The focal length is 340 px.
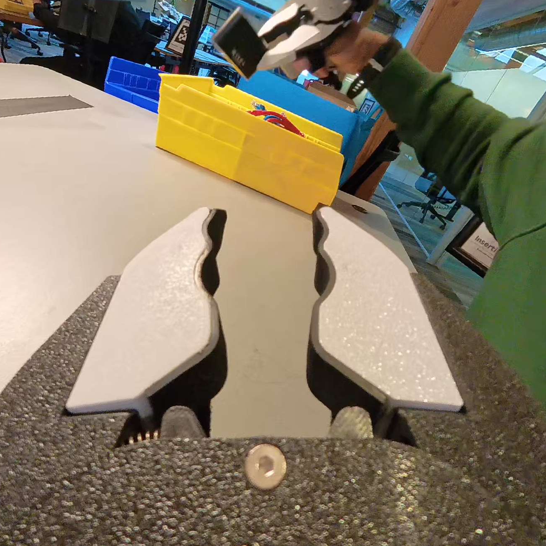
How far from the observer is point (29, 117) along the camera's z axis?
40.9 centimetres

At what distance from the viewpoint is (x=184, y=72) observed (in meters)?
1.396

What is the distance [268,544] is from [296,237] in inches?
15.25

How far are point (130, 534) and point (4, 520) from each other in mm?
20

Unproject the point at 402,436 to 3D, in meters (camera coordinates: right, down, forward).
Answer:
(0.023, 0.028, 0.064)

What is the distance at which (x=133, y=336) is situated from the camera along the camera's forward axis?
76 millimetres

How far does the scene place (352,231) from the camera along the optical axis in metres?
0.109

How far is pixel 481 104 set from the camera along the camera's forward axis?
1.518 ft

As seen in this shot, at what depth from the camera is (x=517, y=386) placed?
6.8cm

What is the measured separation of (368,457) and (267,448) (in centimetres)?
1.5

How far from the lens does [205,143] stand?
47.3 cm

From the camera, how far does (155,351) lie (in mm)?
73

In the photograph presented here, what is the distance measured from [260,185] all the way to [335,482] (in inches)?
18.69

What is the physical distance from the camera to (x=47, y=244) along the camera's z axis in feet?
0.802

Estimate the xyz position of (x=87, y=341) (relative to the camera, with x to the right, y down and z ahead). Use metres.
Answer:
(-0.041, 0.014, 0.075)

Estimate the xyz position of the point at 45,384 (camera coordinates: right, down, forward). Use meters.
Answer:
(-0.044, 0.021, 0.067)
